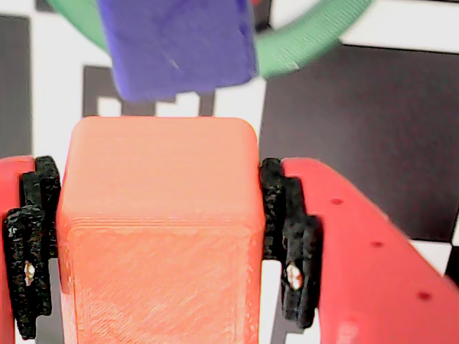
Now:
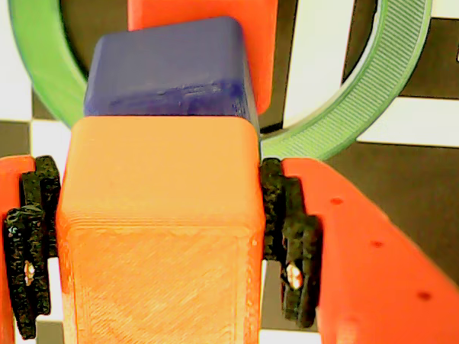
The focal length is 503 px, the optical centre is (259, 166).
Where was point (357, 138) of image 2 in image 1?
[343, 39]
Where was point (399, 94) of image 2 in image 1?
out of view
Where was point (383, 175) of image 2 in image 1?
[365, 76]
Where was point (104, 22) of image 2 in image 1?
out of view
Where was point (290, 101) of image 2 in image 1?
[279, 0]
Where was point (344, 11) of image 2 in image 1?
out of view
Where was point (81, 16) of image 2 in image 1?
out of view
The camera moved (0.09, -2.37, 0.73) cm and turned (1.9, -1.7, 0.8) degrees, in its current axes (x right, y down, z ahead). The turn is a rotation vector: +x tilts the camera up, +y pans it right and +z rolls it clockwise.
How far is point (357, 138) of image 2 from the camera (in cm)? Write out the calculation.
Match in image 1: (343, 39)
Lens distortion: small
With the camera's turn undone = (343, 39) rotated by (-1.9, 1.7, -0.8) degrees = (356, 55)
Disparity in y = 55 - 138 = -83 px
Pixels from centre = 55 - 166 = -111 px
Depth = (focal length * move down - pixels from centre * move ahead) / disparity = (503 * (-2.37) - (-111) * 0.73) / (-83) = (-1192.11 - (-81.03)) / (-83) = -1111.08 / (-83) = 13.4 cm
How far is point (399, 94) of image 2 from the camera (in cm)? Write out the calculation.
Match in image 1: out of view, so can't triangulate
Depth ≈ 12.3 cm
